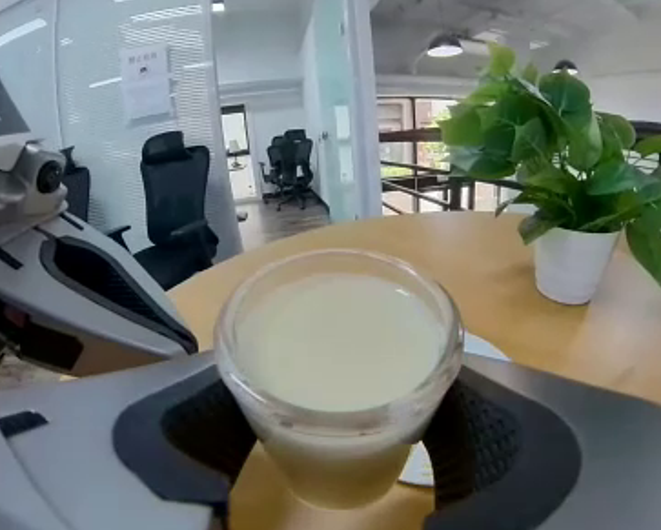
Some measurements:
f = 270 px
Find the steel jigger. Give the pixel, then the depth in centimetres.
Steel jigger not visible.
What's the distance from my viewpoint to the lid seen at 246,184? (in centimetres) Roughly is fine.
Lid not found.
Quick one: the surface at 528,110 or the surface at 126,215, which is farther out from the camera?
surface at 126,215
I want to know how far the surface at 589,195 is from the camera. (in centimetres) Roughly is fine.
20
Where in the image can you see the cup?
339,361
